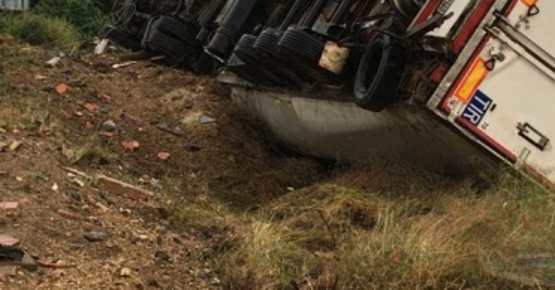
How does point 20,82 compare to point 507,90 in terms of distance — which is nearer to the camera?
point 507,90

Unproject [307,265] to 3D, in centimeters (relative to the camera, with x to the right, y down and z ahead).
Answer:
(19, 78, 710)

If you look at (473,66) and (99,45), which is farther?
(99,45)

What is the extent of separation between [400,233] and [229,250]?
1.26m

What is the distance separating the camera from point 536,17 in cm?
898

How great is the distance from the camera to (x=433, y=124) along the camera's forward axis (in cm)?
891

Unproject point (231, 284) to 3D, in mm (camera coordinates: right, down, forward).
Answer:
(-289, 863, 6720)

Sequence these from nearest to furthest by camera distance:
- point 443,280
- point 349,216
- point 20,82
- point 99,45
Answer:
point 443,280 → point 349,216 → point 20,82 → point 99,45

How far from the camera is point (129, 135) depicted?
1253cm

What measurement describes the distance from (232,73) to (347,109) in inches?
130

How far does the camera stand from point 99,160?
1075 centimetres

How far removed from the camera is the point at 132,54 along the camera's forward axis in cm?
1742

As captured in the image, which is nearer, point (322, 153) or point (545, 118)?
point (545, 118)

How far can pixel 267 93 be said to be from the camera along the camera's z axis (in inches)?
459

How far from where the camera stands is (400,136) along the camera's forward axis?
949 cm

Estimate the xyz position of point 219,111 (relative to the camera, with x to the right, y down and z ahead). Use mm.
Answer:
(-724, -417, 13368)

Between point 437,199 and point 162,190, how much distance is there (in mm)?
2809

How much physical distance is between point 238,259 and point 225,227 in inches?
54.7

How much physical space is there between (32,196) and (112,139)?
3983 mm

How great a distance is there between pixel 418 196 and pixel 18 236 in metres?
3.54

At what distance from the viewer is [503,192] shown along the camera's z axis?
27.9 feet

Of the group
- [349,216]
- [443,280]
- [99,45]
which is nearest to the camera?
[443,280]

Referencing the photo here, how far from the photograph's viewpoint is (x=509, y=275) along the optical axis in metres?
6.01
